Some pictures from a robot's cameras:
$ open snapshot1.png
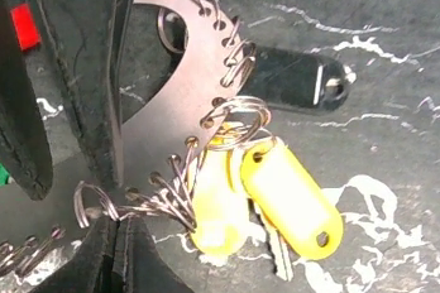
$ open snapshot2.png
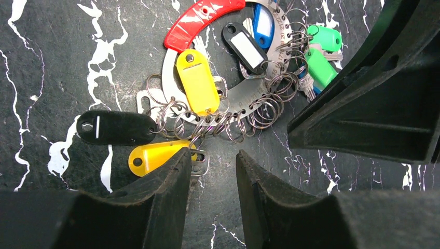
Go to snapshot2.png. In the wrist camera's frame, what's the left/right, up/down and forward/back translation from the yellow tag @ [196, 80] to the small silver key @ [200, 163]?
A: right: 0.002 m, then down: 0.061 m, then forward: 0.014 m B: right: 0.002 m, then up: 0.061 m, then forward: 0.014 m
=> A
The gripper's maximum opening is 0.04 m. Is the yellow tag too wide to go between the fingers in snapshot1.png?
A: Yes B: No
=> B
